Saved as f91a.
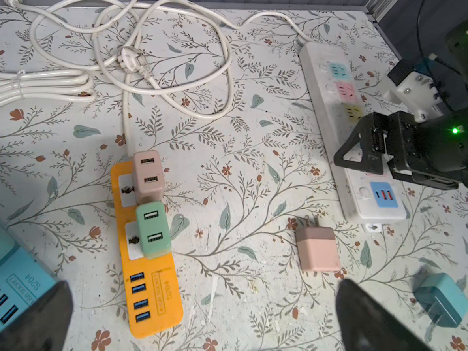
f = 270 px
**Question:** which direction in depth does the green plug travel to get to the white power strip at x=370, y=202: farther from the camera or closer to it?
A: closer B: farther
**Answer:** B

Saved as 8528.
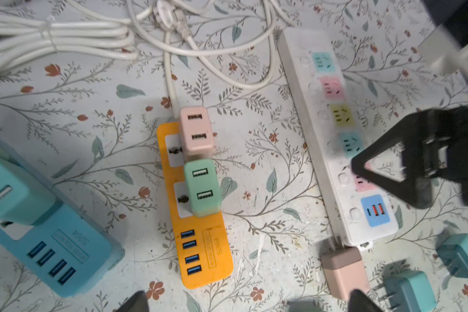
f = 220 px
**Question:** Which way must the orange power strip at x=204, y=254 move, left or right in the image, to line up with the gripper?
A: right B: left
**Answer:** A

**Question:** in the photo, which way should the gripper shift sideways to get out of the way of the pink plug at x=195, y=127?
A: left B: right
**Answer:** B

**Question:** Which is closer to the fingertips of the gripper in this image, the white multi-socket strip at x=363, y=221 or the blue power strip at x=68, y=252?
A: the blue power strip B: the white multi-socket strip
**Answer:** A

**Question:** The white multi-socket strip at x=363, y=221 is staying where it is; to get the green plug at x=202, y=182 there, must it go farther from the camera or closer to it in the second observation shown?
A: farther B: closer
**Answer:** A

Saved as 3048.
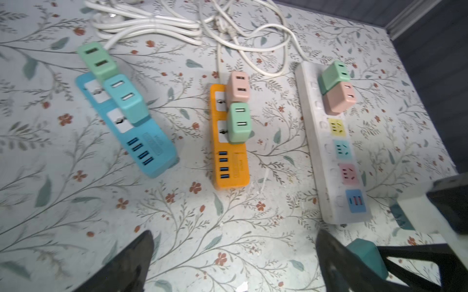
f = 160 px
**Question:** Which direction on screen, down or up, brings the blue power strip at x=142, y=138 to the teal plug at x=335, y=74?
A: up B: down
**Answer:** A

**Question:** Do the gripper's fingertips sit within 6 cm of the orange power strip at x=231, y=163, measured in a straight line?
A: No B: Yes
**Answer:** A

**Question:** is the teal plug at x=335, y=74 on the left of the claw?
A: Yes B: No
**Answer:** B

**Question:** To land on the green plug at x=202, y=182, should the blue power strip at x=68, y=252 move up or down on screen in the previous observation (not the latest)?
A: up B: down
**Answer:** A

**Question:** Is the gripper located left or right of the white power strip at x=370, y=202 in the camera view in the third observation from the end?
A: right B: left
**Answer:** B

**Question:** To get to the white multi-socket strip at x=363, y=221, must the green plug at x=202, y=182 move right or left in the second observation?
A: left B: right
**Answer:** B

